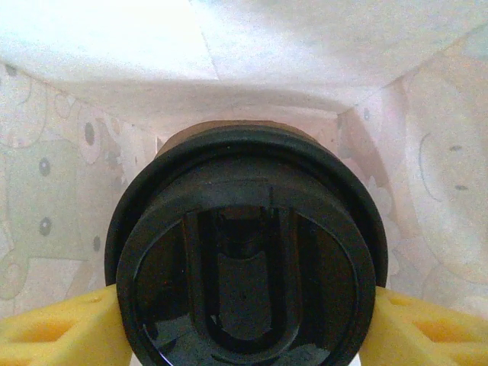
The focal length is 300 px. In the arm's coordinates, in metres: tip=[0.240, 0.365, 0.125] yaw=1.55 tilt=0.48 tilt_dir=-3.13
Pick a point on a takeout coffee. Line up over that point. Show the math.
Takeout coffee: pixel (247, 274)
Going straight down, the gripper lands at: (245, 299)
Gap right in the picture ≈ 0.001 m
Gap up in the picture ≈ 0.013 m
Picture right, in the arm's axes = (cos(yaw), sin(yaw)) = (cos(1.55), sin(1.55)) = (0.021, 1.000)
Picture up, in the arm's axes = (-sin(yaw), cos(yaw)) = (-1.000, 0.021)
Move = gap right × picture right + gap up × picture up = 0.001 × (0.021, 1.000) + 0.013 × (-1.000, 0.021) = (-0.013, 0.001) m
Target = tip + move = (0.240, 0.365) + (-0.013, 0.001) = (0.227, 0.366) m
Distance to move = √((-0.013)² + 0.001²) = 0.013 m
Lined up already (within 0.02 m)? 0.013 < 0.02, so yes
